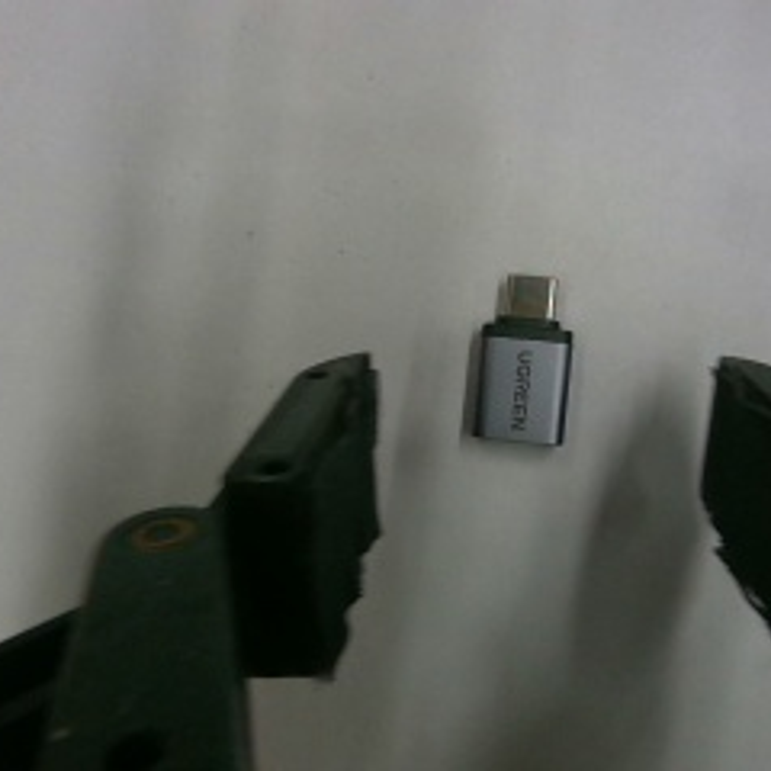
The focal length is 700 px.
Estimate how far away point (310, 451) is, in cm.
7.3
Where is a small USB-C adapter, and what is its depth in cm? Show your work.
Pixel: (528, 345)
Edge pixels: (517, 442), (533, 278)
Size in the image = sqrt((533 - 517)^2 + (442 - 278)^2) = 165 px
True size ≈ 2.6 cm
Distance = focal length * true size / size in the image = 700 * 2.6 / 165 = 11.0 cm
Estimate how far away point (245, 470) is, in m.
0.069
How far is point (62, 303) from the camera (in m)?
0.120
